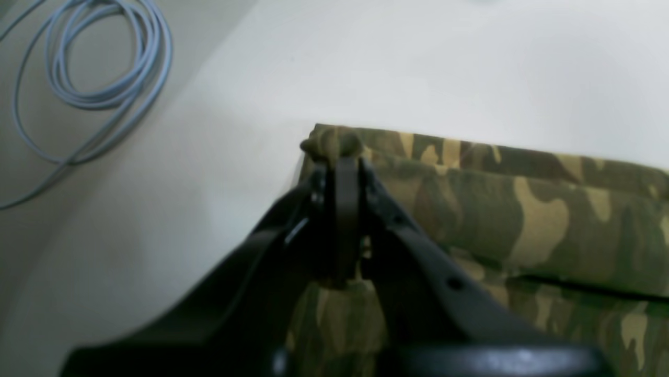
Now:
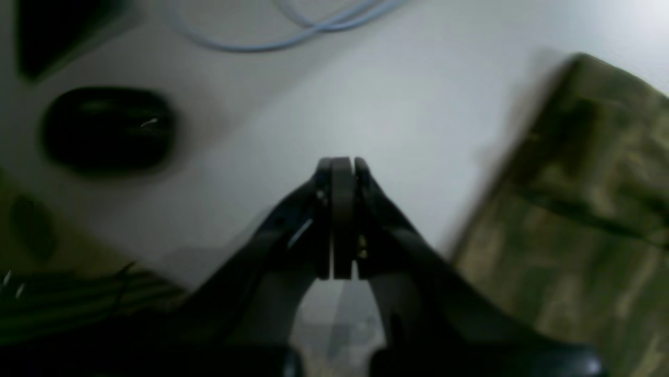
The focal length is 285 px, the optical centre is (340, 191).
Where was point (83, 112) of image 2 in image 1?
out of view
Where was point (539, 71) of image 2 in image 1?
[286, 155]
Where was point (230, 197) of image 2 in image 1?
[27, 362]
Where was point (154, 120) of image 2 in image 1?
out of view
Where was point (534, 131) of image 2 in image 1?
hidden
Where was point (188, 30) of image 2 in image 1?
out of view
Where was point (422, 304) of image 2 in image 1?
on the gripper
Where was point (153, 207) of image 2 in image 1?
out of view
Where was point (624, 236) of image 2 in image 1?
hidden
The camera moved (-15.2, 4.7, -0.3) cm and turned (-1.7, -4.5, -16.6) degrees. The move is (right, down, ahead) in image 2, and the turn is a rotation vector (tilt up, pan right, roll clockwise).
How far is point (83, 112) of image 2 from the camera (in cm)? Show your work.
Match in image 1: out of view, so can't triangulate
Depth ≈ 22.3 cm
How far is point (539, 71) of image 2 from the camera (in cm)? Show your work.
Match in image 1: (286, 155)
Lens distortion: small
Corrected for the turn = (286, 155) rotated by (1.7, 4.5, 16.6) degrees = (322, 136)
Disparity in x = 322 - 539 = -217 px
Pixels from centre = 322 - 340 = -18 px
Depth = (focal length * move right - pixels from centre * move ahead) / disparity = (285 * (-15.2) - (-18) * (-0.3)) / (-217) = (-4332 - 5.4) / (-217) = -4337.4 / (-217) = 20.0 cm
